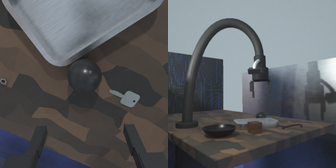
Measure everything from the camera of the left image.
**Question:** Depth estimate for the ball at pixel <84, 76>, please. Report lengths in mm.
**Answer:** around 189mm

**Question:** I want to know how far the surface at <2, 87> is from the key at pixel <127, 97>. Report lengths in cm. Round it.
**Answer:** around 21cm

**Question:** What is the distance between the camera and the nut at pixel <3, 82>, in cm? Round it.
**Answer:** around 24cm

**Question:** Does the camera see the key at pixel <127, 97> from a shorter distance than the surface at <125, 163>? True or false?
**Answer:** true

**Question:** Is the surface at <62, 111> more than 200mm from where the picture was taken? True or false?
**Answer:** true

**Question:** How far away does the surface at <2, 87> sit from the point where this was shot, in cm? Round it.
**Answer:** around 25cm

